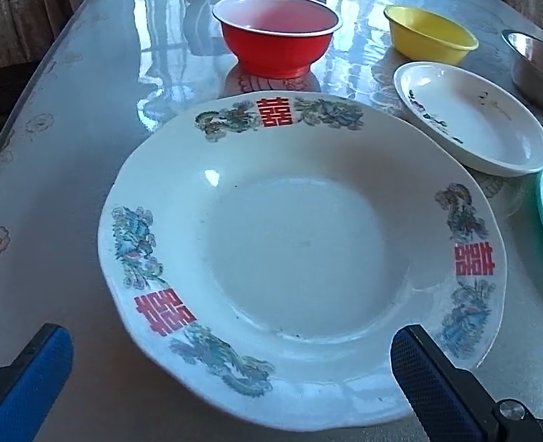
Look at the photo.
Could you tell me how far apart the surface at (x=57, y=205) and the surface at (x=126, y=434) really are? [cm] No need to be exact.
14 centimetres

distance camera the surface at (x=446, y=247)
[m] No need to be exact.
0.18 metres

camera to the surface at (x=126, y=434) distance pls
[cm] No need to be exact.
13 centimetres

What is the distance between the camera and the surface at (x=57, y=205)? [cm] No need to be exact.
21 centimetres

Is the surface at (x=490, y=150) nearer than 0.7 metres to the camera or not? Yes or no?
yes

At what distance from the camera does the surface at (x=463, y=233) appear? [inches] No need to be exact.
7 inches

